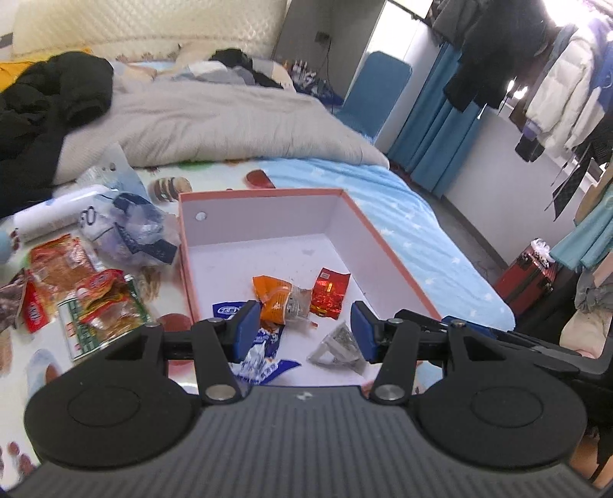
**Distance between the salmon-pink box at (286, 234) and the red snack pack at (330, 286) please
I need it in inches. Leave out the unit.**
5.4

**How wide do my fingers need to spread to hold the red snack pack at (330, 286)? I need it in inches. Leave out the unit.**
2.1

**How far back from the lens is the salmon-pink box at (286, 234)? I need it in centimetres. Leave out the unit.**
55.7

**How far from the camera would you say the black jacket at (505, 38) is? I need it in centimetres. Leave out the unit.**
75.3

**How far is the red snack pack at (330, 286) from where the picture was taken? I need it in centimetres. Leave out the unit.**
49.2

